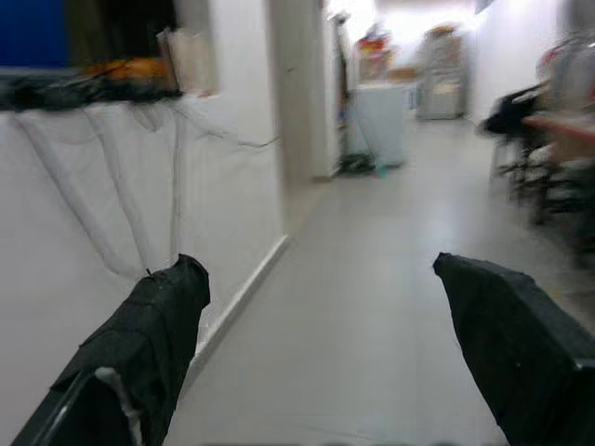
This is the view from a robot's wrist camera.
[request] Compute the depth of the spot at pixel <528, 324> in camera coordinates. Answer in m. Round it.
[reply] approximately 0.07 m
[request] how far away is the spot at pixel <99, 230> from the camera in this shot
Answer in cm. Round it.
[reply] approximately 75 cm
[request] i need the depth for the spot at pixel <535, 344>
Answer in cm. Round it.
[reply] approximately 7 cm
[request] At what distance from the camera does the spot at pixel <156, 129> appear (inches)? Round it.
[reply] approximately 35 in
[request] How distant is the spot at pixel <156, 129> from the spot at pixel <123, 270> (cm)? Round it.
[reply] approximately 34 cm
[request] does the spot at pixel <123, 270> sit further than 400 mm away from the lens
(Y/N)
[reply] Y
